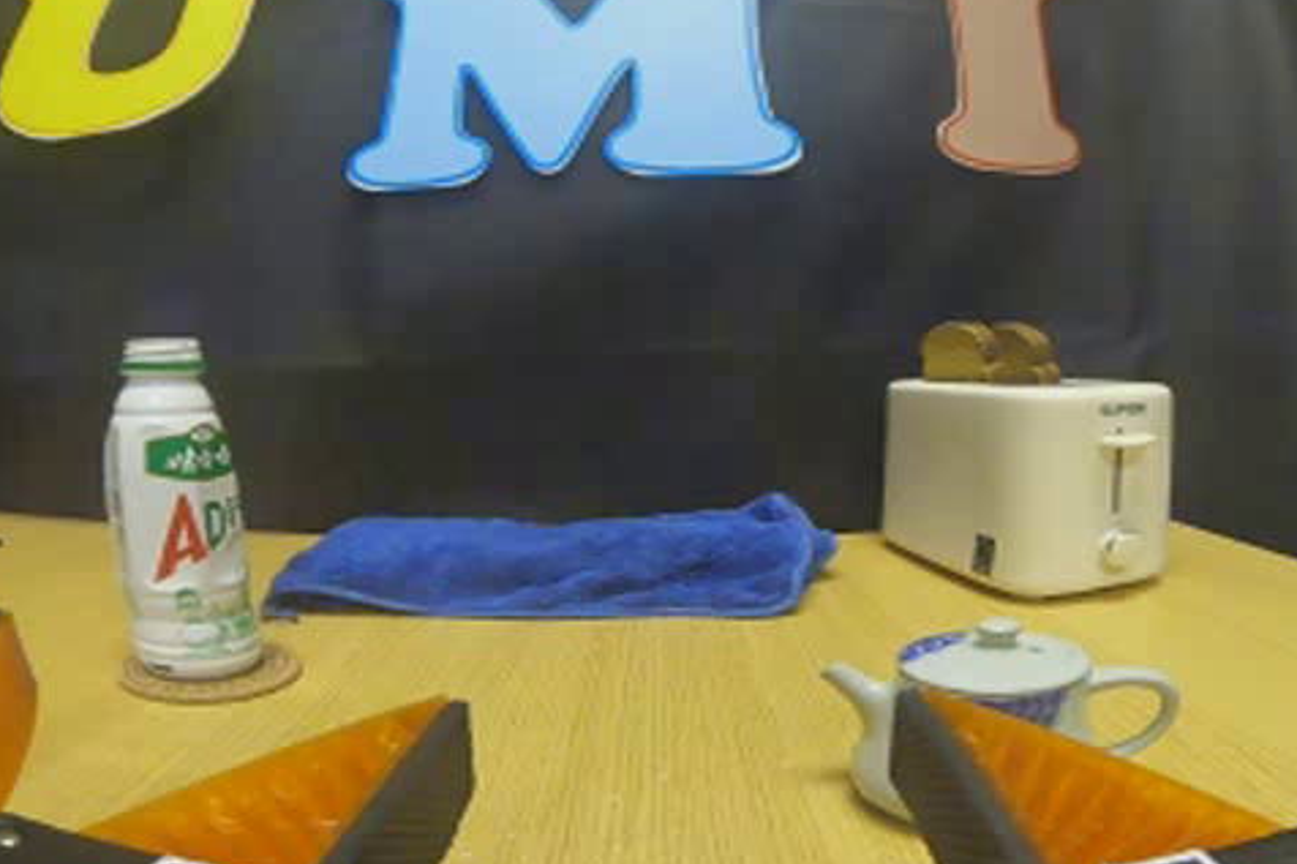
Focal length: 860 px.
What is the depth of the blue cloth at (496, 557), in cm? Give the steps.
Physical size ≈ 34.3 cm
Edges: (292, 560), (829, 553)
Size in the image = √((829 − 292)² + (560 − 553)²) = 537 px
Depth = focal length × physical size / size in the image = 860 × 34.3 / 537 = 54.9 cm
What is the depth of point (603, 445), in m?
0.699
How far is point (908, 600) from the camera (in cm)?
50.5
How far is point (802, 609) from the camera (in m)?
0.502
